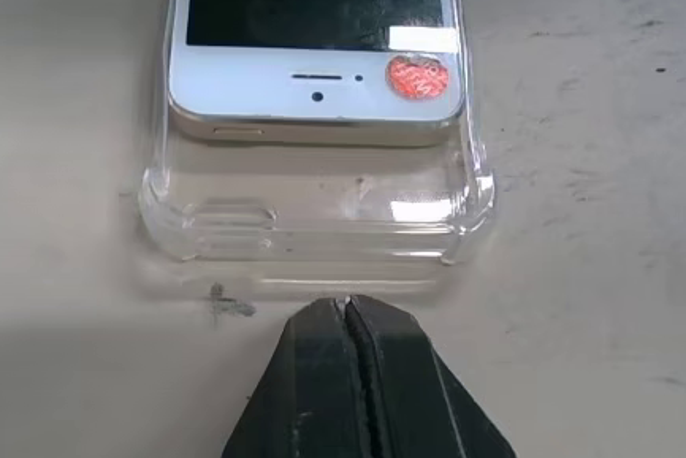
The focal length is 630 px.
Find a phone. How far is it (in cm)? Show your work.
Pixel: (317, 19)
Endpoints: (171, 29), (458, 29)
Size in pixels = 458 − 171 = 287 px
Real size ≈ 5.6 cm
Distance from the camera = focal length × real size / size in pixels = 630 × 5.6 / 287 = 12.3 cm
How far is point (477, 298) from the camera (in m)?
0.106
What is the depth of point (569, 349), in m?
0.102
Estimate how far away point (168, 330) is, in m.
0.103
